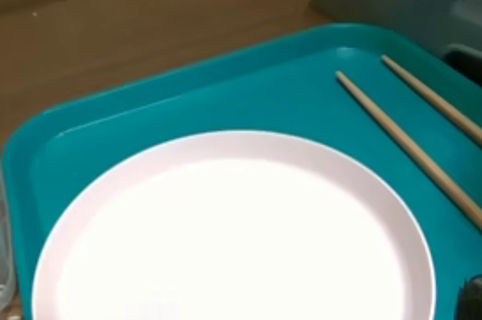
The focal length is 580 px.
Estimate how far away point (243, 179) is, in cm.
33.6
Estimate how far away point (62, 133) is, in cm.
40.2
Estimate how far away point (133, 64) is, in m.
0.478
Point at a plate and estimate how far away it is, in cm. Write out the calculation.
Location: (234, 294)
Endpoints: (36, 271), (433, 271)
Span in pixels = 433 - 36 = 397 px
True span ≈ 18.5 cm
Distance from the camera = focal length × true span / span in pixels = 580 × 18.5 / 397 = 27.0 cm
